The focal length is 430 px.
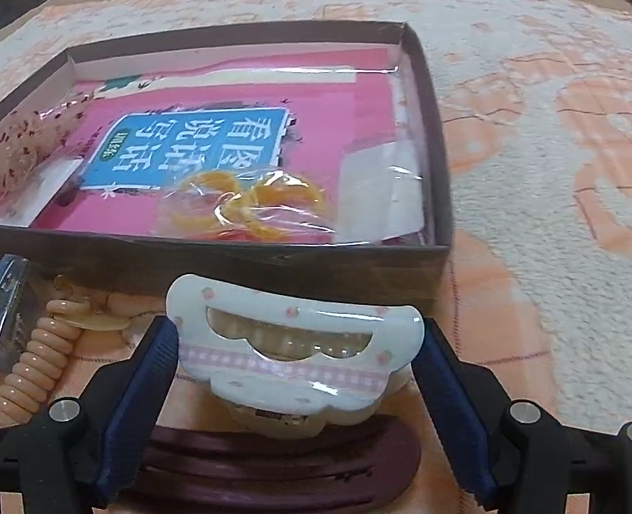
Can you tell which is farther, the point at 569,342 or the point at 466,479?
the point at 569,342

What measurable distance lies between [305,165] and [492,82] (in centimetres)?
16.2

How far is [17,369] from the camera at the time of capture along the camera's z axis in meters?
0.129

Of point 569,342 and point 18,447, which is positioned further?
point 569,342

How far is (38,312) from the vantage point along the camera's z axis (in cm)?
14.8

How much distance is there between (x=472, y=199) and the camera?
0.656ft

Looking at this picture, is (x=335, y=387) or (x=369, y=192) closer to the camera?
(x=335, y=387)

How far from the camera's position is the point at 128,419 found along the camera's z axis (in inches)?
3.08

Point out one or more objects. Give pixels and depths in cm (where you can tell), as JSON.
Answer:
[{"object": "pink book", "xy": [194, 150], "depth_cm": 23.5}, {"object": "bed", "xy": [614, 191], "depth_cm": 19.3}, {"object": "peach coil tie", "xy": [36, 362]}, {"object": "small white packet", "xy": [382, 183], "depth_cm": 18.8}, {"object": "dark maroon hair comb", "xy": [270, 464], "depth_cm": 11.6}, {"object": "shallow brown box", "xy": [186, 247], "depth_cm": 14.2}]

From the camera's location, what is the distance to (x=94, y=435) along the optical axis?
70mm

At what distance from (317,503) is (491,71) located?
303 mm

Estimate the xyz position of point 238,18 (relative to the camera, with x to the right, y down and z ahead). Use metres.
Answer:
(-0.082, -0.255, 0.406)

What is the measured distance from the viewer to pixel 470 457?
75 millimetres

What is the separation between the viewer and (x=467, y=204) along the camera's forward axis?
7.80 inches

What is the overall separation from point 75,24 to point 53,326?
22.75 inches

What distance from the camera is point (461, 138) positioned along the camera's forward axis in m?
0.233

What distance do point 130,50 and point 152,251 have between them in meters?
0.259

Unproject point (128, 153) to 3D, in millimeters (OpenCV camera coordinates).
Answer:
(-114, -62, 240)
